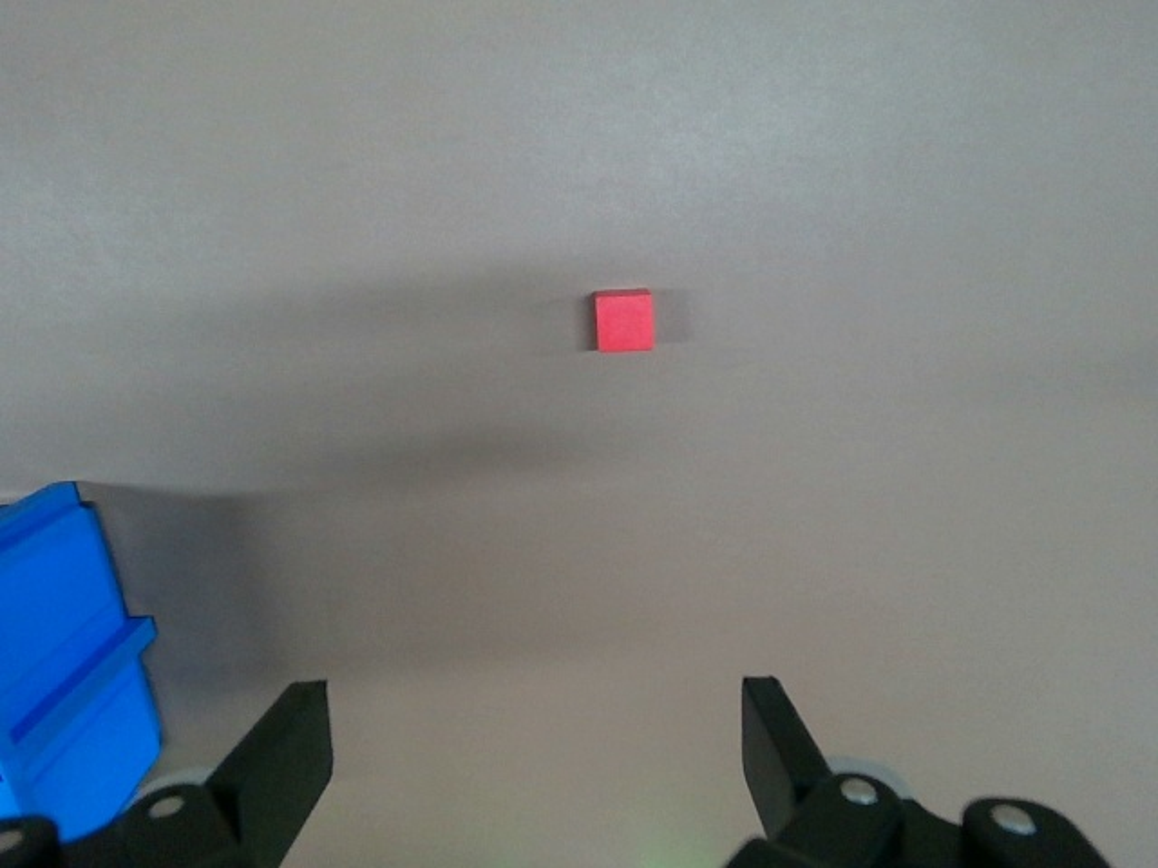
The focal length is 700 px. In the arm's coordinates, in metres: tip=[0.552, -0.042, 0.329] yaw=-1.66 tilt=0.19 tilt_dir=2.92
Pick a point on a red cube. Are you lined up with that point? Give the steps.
Red cube: at (625, 320)
Spot straight below the gripper: (574, 377)
Offset right in the picture ≈ 0.034 m
Offset up in the picture ≈ 0.044 m
Picture right, in the arm's axes = (cos(yaw), sin(yaw)) = (cos(-1.66), sin(-1.66)) = (-0.089, -0.996)
Picture up, in the arm's axes = (-sin(yaw), cos(yaw)) = (0.996, -0.089)
Move = offset right * picture right + offset up * picture up = 0.034 * (-0.089, -0.996) + 0.044 * (0.996, -0.089) = (0.041, -0.038) m
New position = tip + move = (0.552, -0.042) + (0.041, -0.038) = (0.593, -0.080) m
Distance to move = sqrt(0.041^2 + (-0.038)^2) = 0.056 m
Lined up (within 0.02 m)? 0.056 >= 0.02, so no
